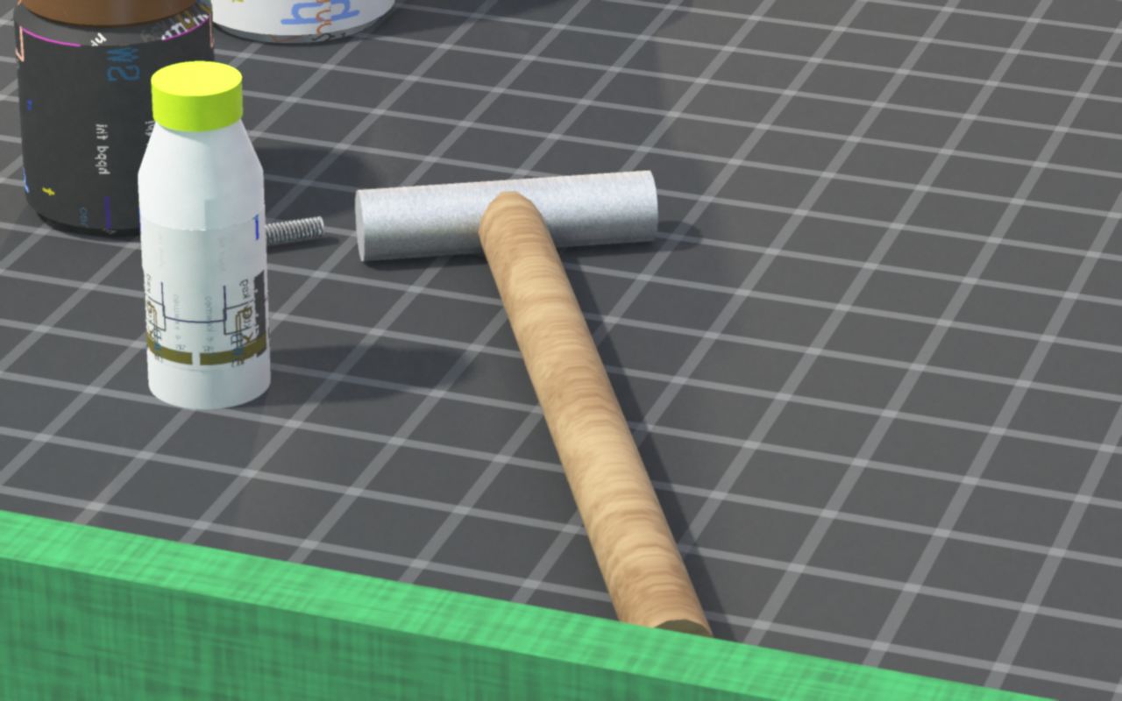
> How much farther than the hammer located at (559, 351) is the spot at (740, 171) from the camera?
around 0.20 metres
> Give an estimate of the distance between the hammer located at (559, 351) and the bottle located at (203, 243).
around 0.13 metres
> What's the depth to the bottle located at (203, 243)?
around 1.28 metres
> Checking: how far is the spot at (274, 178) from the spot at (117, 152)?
around 0.09 metres
